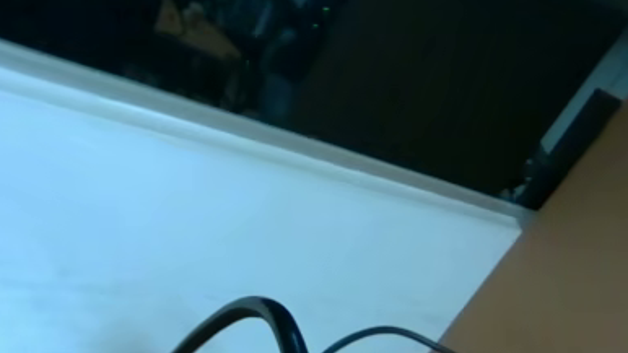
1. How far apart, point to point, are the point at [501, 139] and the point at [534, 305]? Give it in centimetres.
31.2 centimetres.
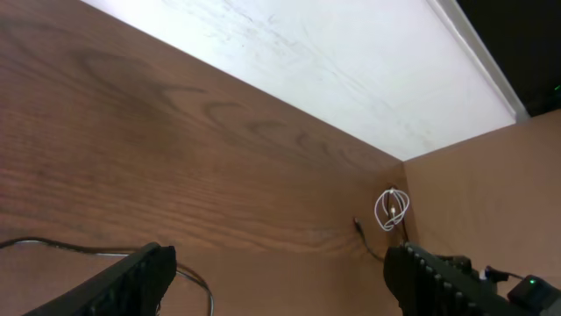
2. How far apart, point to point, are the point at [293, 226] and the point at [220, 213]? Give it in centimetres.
17.0 centimetres.
